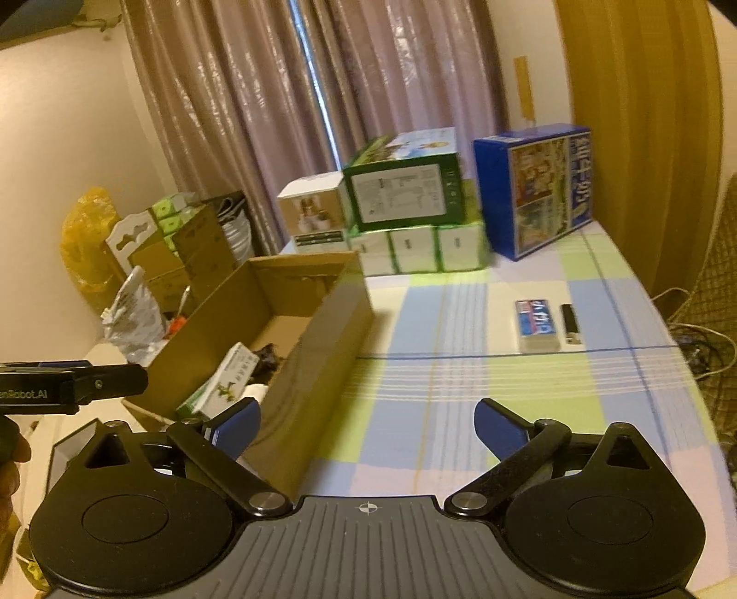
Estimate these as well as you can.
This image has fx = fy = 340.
Q: From the camera, how far is the point at x=468, y=199?
a) 157 centimeters
b) 102 centimeters
c) 66 centimeters
A: c
Q: Give me the range from the camera to the point at x=440, y=471.
a) 72 centimeters
b) 35 centimeters
A: b
Q: distance from the point at x=92, y=340 to the point at x=307, y=517?
a) 65 centimeters
b) 112 centimeters
c) 193 centimeters
A: c
